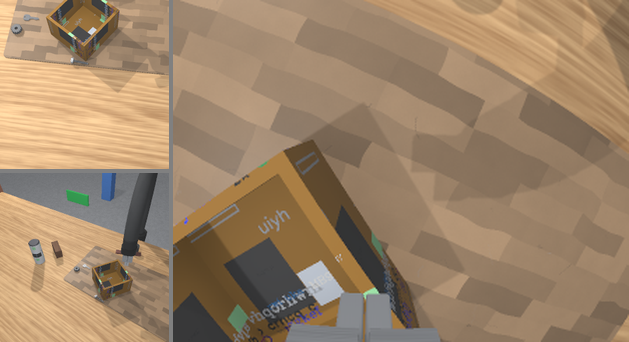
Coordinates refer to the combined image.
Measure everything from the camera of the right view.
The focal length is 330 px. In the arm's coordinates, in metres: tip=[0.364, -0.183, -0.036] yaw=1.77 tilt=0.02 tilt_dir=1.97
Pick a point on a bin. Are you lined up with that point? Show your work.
Bin: pixel (260, 274)
Going straight down, the gripper lands at: (364, 275)
Error right in the image ≈ -0.074 m
Error up in the image ≈ -0.044 m
Image right, in the arm's axes = (cos(yaw), sin(yaw)) = (cos(1.77), sin(1.77)) = (-0.198, 0.980)
Image up, in the arm's axes = (-sin(yaw), cos(yaw)) = (-0.980, -0.198)
Move = error right · image right + error up · image up = -0.074 · (-0.198, 0.980) + (-0.044) · (-0.980, -0.198) = (0.058, -0.064) m
Target = tip + move = (0.364, -0.183) + (0.058, -0.064) = (0.422, -0.247) m
Distance to move = √(0.058² + (-0.064)²) = 0.086 m
Lined up (within 0.02 m)? 0.086 ≥ 0.02, so no
